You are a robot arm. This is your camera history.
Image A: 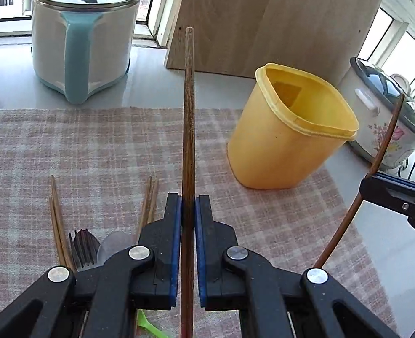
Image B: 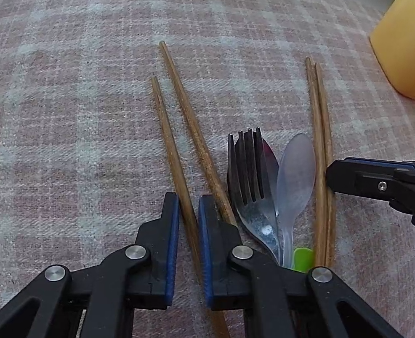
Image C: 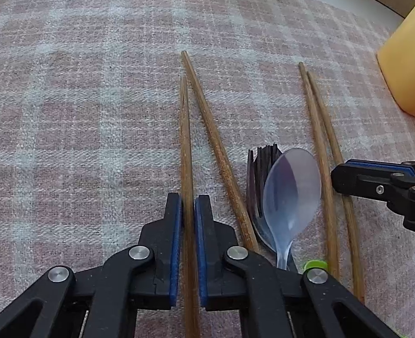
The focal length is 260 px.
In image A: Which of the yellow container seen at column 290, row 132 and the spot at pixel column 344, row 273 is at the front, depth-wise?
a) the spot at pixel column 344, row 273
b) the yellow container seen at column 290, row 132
b

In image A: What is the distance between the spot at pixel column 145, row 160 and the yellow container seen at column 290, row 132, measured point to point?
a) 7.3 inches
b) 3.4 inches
a

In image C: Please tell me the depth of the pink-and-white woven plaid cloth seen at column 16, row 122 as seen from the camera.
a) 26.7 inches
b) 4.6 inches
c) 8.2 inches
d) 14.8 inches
b

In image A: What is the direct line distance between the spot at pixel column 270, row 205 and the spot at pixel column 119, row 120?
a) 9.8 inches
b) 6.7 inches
a

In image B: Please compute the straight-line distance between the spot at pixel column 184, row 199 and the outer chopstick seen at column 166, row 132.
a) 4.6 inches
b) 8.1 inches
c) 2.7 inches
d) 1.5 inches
d

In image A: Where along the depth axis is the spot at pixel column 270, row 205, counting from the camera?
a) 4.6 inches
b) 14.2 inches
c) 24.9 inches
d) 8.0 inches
b

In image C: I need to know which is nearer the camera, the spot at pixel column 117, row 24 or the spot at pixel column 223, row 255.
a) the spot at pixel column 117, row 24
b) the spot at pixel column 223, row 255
b

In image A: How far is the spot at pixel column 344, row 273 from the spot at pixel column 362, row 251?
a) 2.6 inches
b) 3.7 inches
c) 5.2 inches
a

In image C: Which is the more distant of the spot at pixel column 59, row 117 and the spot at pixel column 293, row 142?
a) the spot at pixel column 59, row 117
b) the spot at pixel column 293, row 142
b

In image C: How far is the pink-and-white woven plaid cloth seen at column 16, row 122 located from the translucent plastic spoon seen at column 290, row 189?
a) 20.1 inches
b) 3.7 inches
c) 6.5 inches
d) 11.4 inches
c

